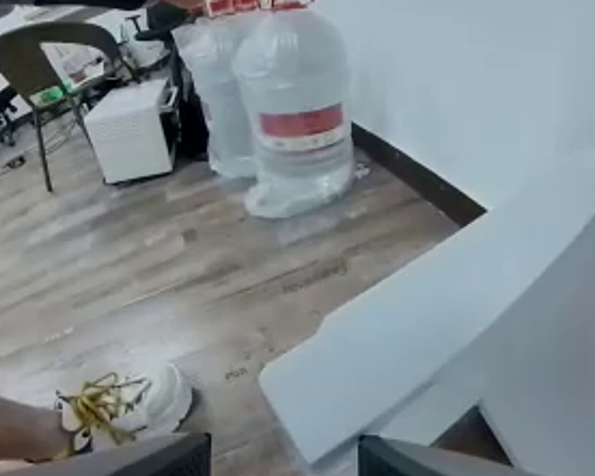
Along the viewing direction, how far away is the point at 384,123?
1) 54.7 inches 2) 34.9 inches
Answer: 2)
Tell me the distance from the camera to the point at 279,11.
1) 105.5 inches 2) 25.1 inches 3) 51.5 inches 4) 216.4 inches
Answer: 2)
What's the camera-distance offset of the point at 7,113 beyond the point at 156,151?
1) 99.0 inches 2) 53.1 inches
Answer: 2)
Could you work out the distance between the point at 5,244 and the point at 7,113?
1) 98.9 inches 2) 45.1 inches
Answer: 1)
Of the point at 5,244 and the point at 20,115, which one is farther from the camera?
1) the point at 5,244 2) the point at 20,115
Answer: 2)
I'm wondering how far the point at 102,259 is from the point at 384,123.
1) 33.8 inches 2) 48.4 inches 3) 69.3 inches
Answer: 1)
